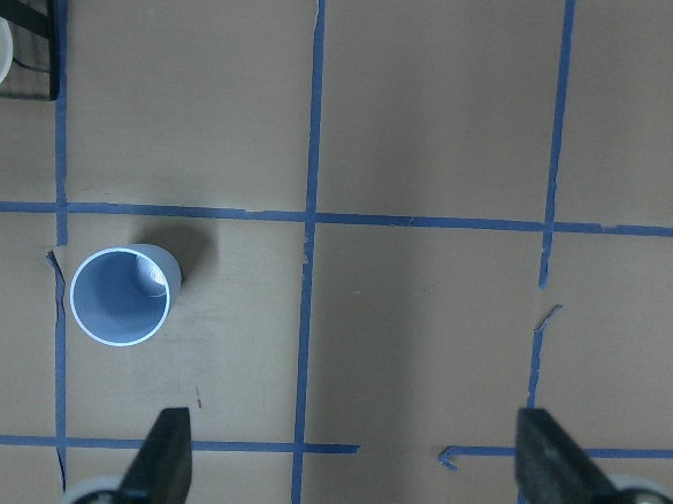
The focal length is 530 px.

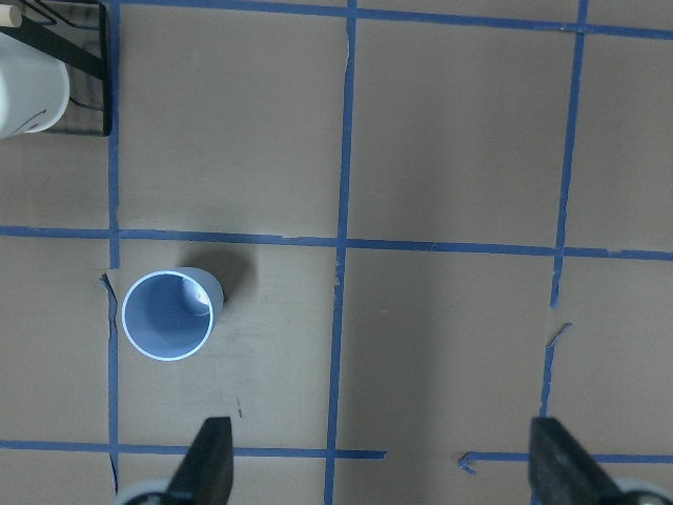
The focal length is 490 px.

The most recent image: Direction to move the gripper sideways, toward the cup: left.
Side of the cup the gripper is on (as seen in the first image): right
